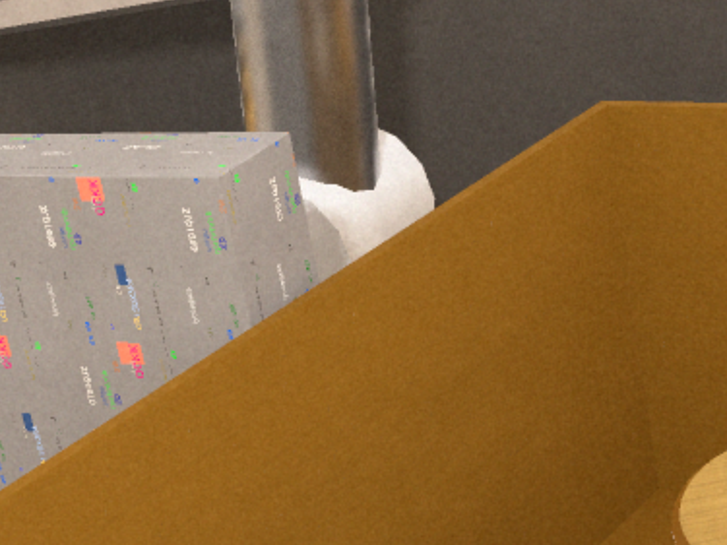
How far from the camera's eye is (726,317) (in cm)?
102.2

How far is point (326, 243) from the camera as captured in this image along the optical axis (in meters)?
1.00

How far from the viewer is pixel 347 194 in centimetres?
102.0

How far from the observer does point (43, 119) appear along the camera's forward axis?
48.32 inches

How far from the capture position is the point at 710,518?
805 mm
